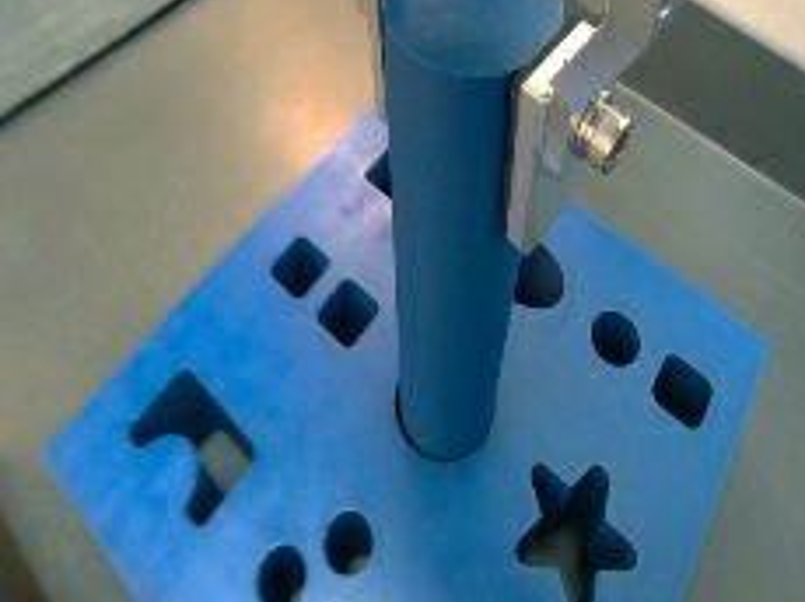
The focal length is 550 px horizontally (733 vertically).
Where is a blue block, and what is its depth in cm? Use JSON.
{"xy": [250, 477], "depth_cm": 22.1}
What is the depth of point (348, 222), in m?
0.283
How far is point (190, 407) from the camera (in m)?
0.258
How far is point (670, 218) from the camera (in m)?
0.351
